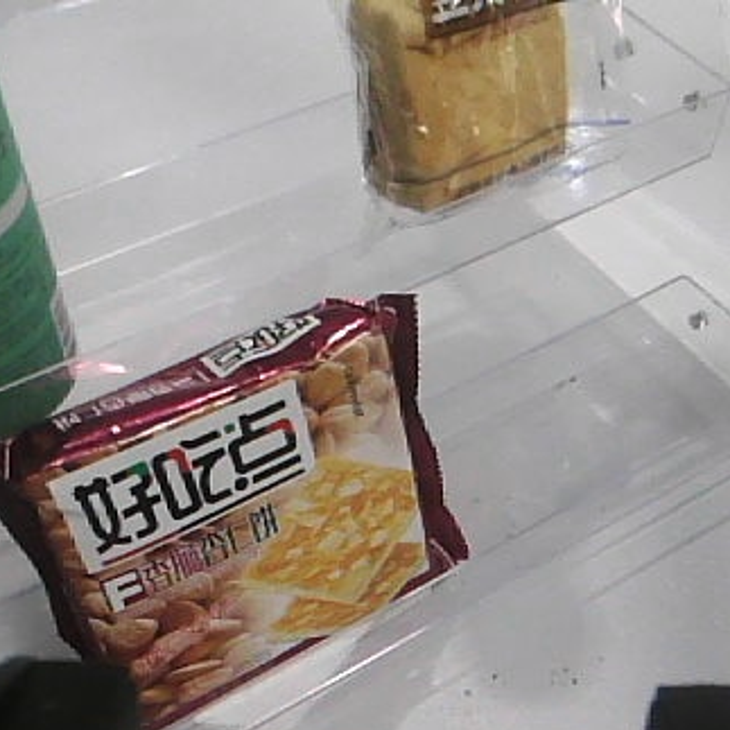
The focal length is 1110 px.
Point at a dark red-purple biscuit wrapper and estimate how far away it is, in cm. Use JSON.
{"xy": [229, 509], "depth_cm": 35.1}
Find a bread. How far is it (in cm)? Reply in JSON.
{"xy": [464, 107], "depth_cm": 39.1}
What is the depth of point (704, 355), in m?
0.525
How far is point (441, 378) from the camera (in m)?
0.517
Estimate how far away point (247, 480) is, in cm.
35.1
